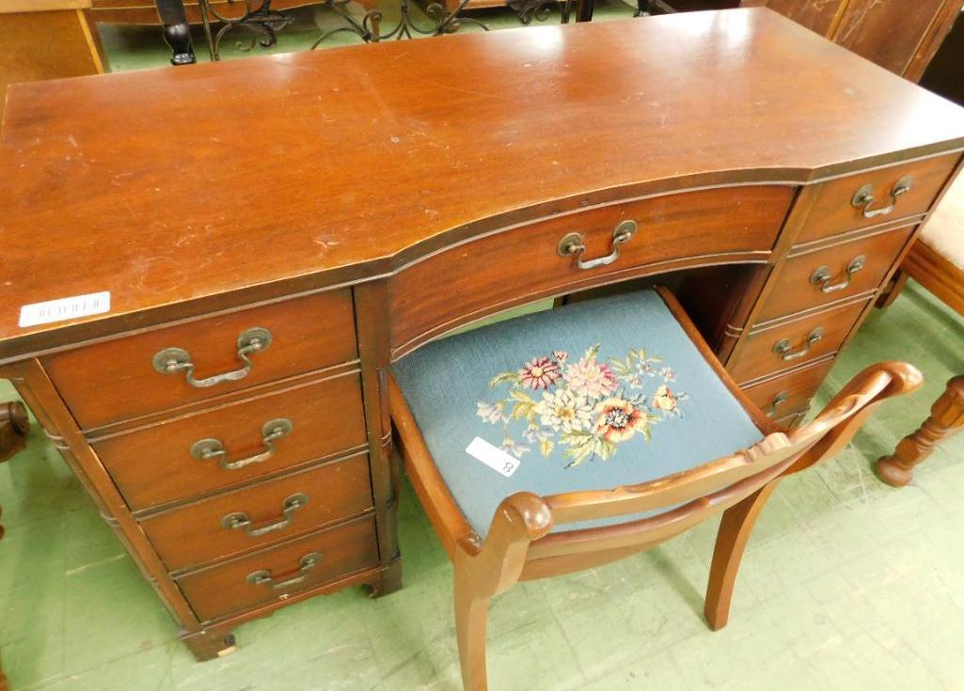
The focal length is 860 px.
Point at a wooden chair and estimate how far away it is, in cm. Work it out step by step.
Position in the image: (601, 481)
Edge pixels: (412, 477), (917, 384)
Apparent size = √((917 - 412)² + (477 - 384)²) = 513 px
Physical size ≈ 64.3 cm
Depth = focal length × physical size / apparent size = 860 × 64.3 / 513 = 107.8 cm
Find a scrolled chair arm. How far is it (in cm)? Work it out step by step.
Position in the image: (858, 407)
Edge pixels: (787, 471), (908, 362)
Apparent size = √((908 - 787)² + (471 - 362)²) = 163 px
Physical size ≈ 16.5 cm
Depth = focal length × physical size / apparent size = 860 × 16.5 / 163 = 87.1 cm
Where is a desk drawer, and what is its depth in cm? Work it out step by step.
Position in the image: (554, 273)
Edge pixels: (389, 302), (788, 203)
Apparent size = √((788 - 389)² + (302 - 203)²) = 411 px
Physical size ≈ 49.8 cm
Depth = focal length × physical size / apparent size = 860 × 49.8 / 411 = 104.2 cm
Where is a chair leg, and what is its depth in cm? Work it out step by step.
Position in the image: (731, 553)
Edge pixels: (709, 626), (775, 480)
Apparent size = √((775 - 709)² + (626 - 480)²) = 160 px
Physical size ≈ 23.4 cm
Depth = focal length × physical size / apparent size = 860 × 23.4 / 160 = 125.8 cm
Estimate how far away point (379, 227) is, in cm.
90.3
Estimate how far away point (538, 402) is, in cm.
114.9
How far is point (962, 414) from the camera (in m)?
1.464
